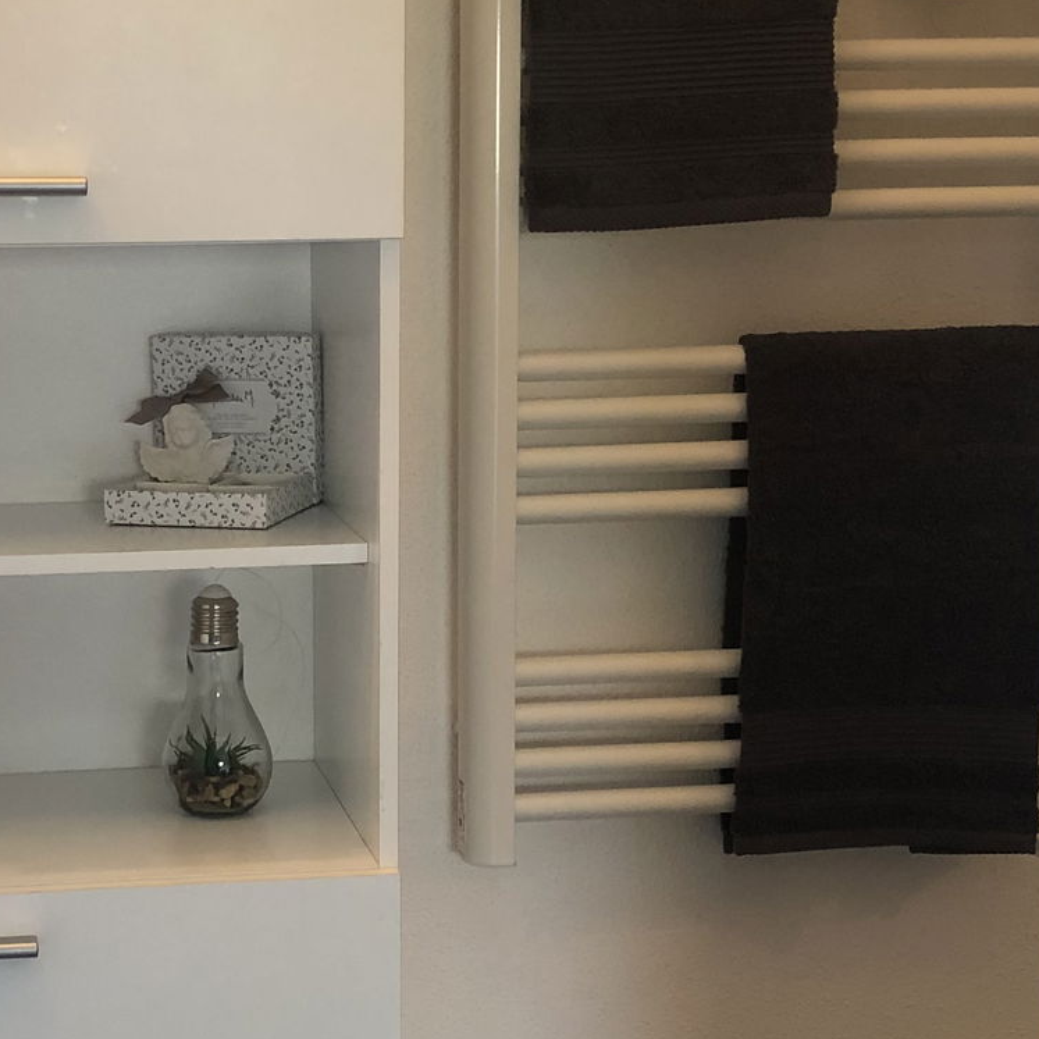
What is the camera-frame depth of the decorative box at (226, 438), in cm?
187.7
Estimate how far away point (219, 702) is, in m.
1.83
